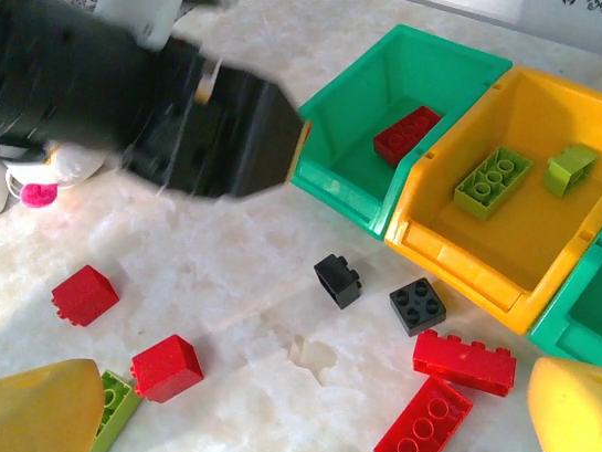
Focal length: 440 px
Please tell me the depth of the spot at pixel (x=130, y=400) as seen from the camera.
34.0 centimeters
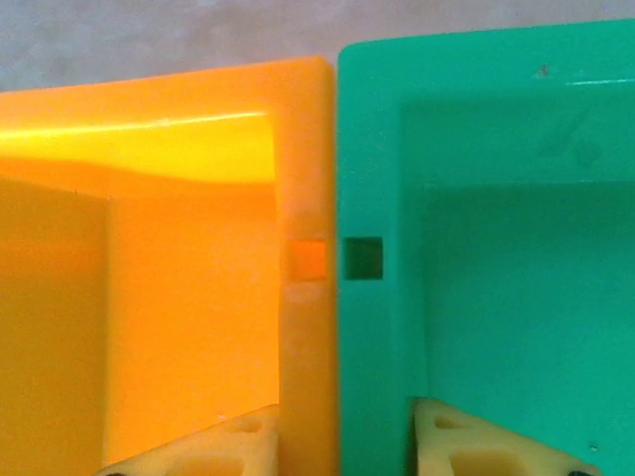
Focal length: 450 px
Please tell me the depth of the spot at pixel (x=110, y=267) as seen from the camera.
17.1 centimeters
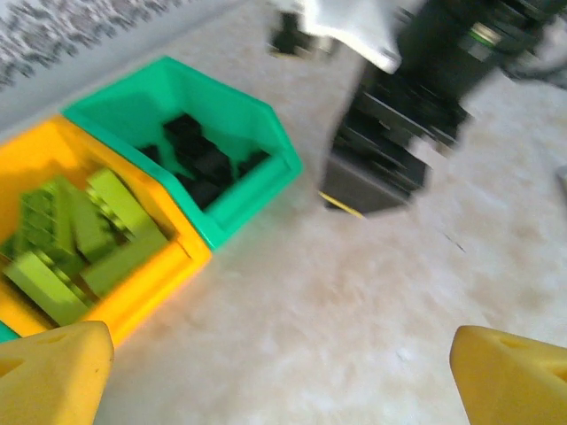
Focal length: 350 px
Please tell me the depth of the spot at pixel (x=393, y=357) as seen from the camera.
25.6 centimeters
